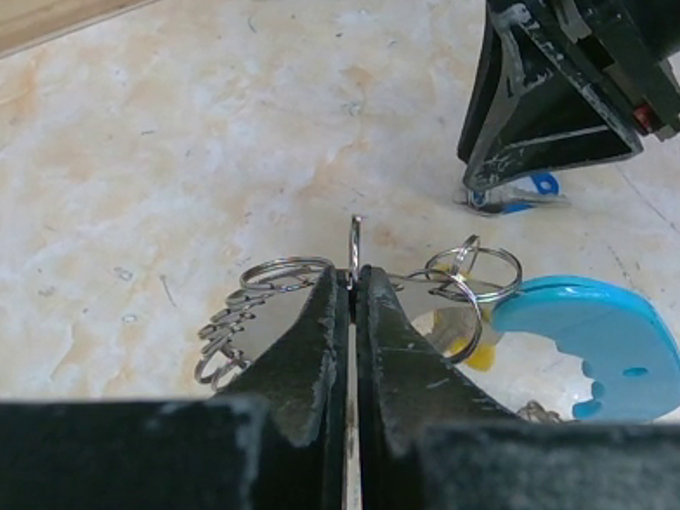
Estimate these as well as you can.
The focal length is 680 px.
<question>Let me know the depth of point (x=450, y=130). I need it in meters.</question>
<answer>0.374 m</answer>
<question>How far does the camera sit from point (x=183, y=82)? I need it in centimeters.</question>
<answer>40.3 cm</answer>
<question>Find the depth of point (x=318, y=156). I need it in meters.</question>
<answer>0.369 m</answer>
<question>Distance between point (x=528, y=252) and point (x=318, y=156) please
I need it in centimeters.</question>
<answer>12.2 cm</answer>
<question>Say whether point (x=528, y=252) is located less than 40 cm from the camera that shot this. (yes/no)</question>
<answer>Yes</answer>
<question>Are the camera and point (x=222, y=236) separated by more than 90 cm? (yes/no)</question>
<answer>No</answer>
